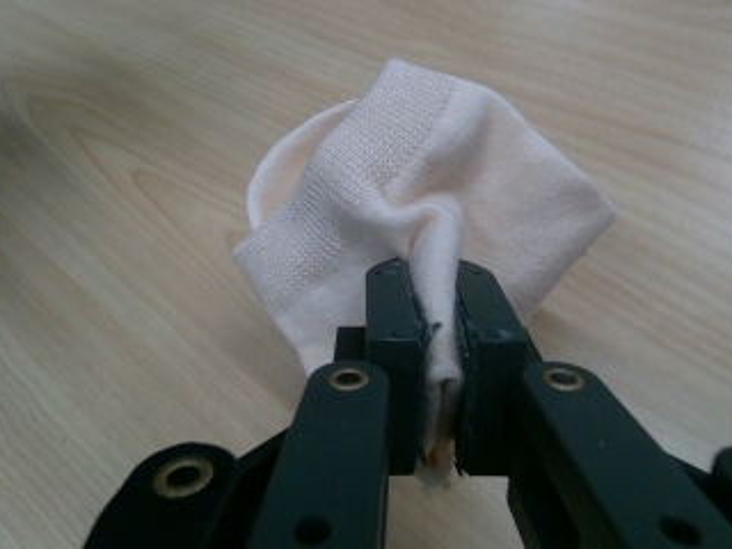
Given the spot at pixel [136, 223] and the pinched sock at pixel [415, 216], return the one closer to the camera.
It looks like the pinched sock at pixel [415, 216] is nearer.
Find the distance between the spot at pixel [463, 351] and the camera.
Somewhere near 7.9 centimetres.
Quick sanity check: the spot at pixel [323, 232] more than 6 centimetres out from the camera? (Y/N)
Y.
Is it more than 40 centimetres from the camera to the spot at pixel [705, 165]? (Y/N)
N.
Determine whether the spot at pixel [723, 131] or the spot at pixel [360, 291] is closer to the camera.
Looks like the spot at pixel [360, 291].
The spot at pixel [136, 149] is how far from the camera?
The depth is 21.7 centimetres.
